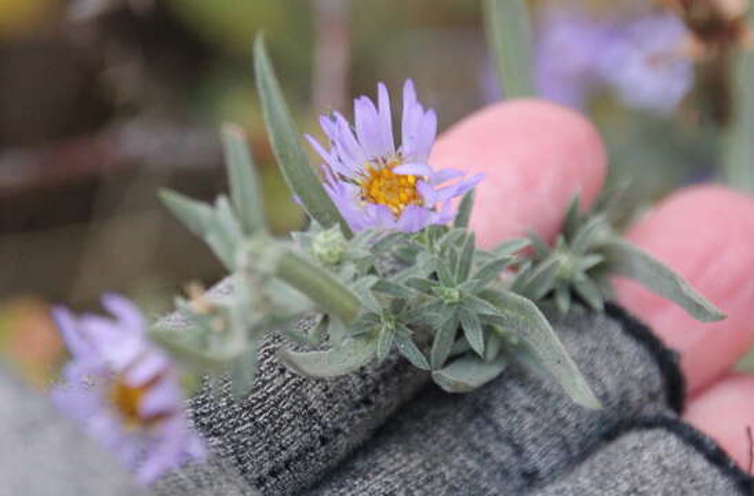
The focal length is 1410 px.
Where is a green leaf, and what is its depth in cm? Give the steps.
Position in the image: (291, 146)
Edges: (257, 37), (346, 236)
Size in the image = sqrt((346 - 257)^2 + (236 - 37)^2) = 218 px
Physical size ≈ 2.2 cm
Depth = focal length * physical size / size in the image = 1410 * 2.2 / 218 = 14.2 cm
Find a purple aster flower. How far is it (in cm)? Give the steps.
Position in the image: (124, 390)
Edges: (61, 307), (170, 469)
Size in the image = sqrt((170 - 61)^2 + (469 - 307)^2) = 195 px
Physical size ≈ 1.7 cm
Depth = focal length * physical size / size in the image = 1410 * 1.7 / 195 = 12.3 cm
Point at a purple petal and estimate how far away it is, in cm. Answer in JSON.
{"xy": [385, 120], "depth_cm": 14.0}
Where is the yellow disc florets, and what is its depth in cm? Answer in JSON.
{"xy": [389, 188], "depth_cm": 14.3}
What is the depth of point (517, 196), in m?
0.182
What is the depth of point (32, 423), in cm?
11.8
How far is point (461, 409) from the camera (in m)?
0.161
